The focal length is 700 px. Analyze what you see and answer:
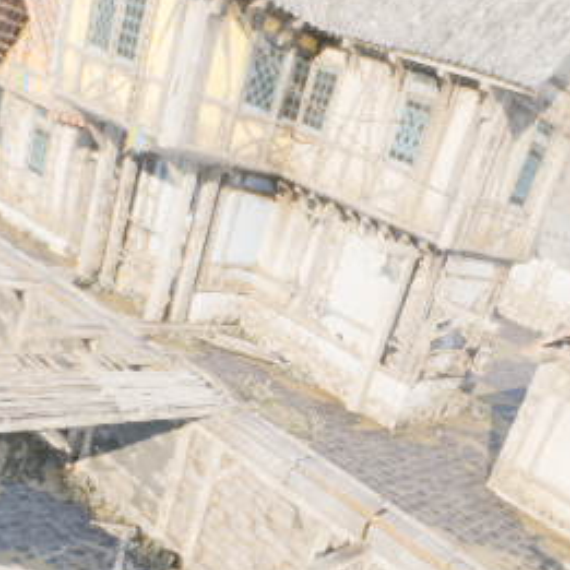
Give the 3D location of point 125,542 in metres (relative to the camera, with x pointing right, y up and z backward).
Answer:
(-3.02, -5.02, -13.48)

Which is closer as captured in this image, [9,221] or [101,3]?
[101,3]

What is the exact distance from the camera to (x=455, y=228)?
1342cm

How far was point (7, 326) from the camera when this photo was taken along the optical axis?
58.6ft

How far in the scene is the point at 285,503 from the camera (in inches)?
465

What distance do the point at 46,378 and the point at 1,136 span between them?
39.8 feet

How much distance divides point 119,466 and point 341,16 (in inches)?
406

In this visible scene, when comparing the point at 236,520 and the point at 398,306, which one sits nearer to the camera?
the point at 236,520

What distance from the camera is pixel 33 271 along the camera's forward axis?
17352 mm

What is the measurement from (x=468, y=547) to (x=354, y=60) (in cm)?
980

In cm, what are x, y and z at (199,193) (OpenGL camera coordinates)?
(-168, 182, -1599)

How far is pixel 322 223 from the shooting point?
1630 cm

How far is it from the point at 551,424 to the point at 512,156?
17.6 feet

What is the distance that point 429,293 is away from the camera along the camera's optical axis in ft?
46.8

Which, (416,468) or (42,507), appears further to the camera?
(42,507)

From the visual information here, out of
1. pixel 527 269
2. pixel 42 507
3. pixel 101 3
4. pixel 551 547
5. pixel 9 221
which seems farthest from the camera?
pixel 527 269

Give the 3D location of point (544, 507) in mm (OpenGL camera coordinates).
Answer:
(4906, -4182, -12137)

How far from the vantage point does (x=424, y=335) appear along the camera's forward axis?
14287 mm

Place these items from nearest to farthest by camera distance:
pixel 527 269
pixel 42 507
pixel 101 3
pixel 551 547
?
pixel 551 547 < pixel 42 507 < pixel 101 3 < pixel 527 269

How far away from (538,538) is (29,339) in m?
12.0

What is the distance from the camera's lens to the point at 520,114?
533 inches

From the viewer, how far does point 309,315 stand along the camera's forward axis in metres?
16.5

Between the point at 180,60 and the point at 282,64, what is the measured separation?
2.36 meters
